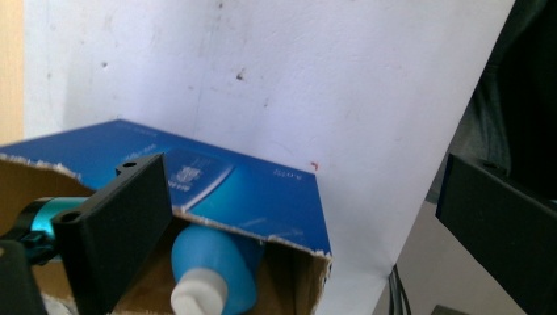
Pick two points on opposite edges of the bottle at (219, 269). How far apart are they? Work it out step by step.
Real size: about 5.8 cm
Opposite edges: (174, 269), (255, 269)
Size in the image = 255 - 174 = 81 px
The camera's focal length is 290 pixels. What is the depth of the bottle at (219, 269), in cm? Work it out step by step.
Depth = focal length * real size / size in the image = 290 * 5.8 / 81 = 20.8 cm
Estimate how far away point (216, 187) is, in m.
0.239
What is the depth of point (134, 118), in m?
0.336
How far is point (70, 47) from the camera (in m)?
0.317
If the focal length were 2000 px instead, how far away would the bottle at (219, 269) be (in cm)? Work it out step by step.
Depth = focal length * real size / size in the image = 2000 * 5.8 / 81 = 143.2 cm
